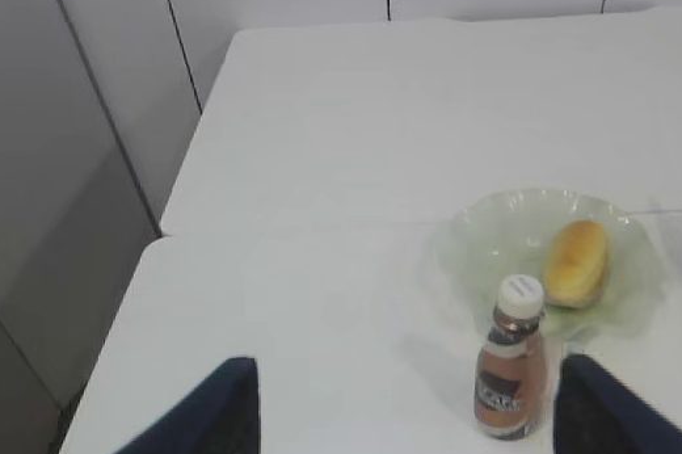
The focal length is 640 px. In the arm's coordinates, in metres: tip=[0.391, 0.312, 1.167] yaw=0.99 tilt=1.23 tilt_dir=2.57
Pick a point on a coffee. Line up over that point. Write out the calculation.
Coffee: at (512, 361)
Going straight down, the gripper lands: below the image
Offset right in the image ≈ 0.084 m
Offset up in the image ≈ 0.239 m
Image right, in the arm's axes = (cos(yaw), sin(yaw)) = (cos(0.99), sin(0.99)) = (0.549, 0.836)
Image up, in the arm's axes = (-sin(yaw), cos(yaw)) = (-0.836, 0.549)
Move = offset right · image right + offset up · image up = 0.084 · (0.549, 0.836) + 0.239 · (-0.836, 0.549) = (-0.154, 0.201) m
New position = tip + move = (0.391, 0.312) + (-0.154, 0.201) = (0.237, 0.513) m
Length of the move = √((-0.154)² + 0.201²) = 0.253 m
Lined up before moving (within 0.02 m)? 0.253 ≥ 0.02, so no
